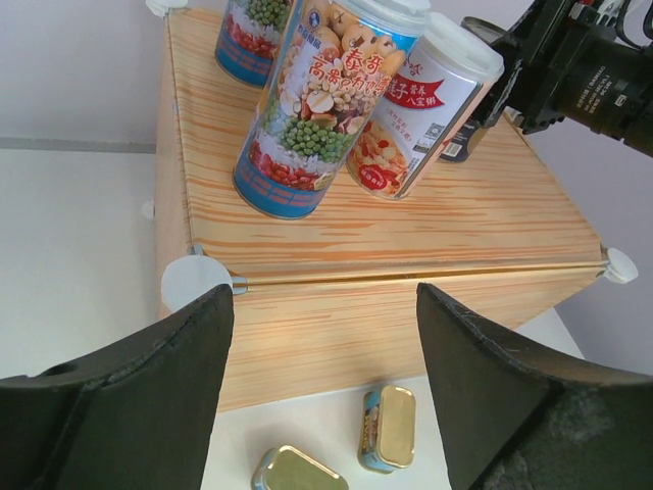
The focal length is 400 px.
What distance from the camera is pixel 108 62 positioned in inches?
21.29

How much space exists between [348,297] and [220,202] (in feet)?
0.346

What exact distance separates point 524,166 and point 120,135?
0.603m

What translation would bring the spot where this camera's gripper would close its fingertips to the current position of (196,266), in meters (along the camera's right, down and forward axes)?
(-0.068, -0.007, 0.060)

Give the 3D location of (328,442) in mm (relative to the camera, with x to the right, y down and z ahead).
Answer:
(-2, 249, 500)

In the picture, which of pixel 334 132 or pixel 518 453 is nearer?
pixel 518 453

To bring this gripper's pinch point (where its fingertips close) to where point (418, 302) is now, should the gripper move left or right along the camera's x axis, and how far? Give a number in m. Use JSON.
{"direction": "right", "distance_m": 0.035}

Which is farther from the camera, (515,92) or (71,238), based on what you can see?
(71,238)

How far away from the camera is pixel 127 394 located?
70mm

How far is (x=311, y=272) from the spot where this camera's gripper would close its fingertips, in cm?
9.3

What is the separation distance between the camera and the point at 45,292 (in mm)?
479

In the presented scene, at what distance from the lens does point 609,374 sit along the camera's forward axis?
0.225 feet

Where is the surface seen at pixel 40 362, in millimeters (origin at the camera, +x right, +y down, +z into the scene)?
(-322, 130, 437)

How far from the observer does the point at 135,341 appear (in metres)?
0.091

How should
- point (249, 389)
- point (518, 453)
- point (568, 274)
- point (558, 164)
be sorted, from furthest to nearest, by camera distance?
point (558, 164) > point (249, 389) > point (568, 274) > point (518, 453)

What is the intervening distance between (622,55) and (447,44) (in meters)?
0.131

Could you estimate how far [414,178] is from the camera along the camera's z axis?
0.311 m

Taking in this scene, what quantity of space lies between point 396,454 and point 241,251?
36.7 cm

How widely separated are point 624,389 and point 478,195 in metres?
0.352

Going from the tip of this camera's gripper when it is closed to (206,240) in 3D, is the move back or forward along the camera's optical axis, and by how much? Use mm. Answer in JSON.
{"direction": "forward", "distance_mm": 77}

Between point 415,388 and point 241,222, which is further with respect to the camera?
point 415,388

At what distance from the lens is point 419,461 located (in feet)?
1.734

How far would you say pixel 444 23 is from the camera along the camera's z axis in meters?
0.256

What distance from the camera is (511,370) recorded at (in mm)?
75

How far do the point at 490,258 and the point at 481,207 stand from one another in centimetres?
6.5

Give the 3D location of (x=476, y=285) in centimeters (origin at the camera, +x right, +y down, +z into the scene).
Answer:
(12.0, 3.2, 32.2)

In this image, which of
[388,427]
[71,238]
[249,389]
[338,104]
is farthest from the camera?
[71,238]
